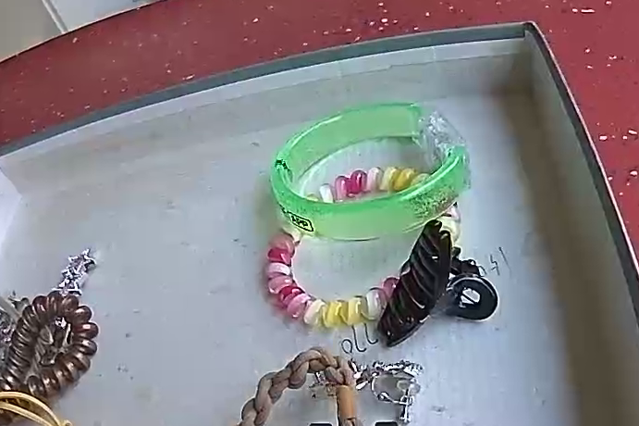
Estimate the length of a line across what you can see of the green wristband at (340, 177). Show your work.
True size ≈ 7.0 cm
Opposite edges: (272, 191), (466, 152)
Size in pixels = √((466 - 272)² + (191 - 152)²) = 198 px
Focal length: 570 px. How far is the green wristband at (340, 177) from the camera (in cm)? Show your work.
Distance = focal length · true size / size in pixels = 570 · 7.0 / 198 = 20.2 cm
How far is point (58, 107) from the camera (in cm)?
34.4
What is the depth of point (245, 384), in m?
0.186
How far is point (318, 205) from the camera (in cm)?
18.9
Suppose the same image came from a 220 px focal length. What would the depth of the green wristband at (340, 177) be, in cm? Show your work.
Distance = focal length · true size / size in pixels = 220 · 7.0 / 198 = 7.8 cm
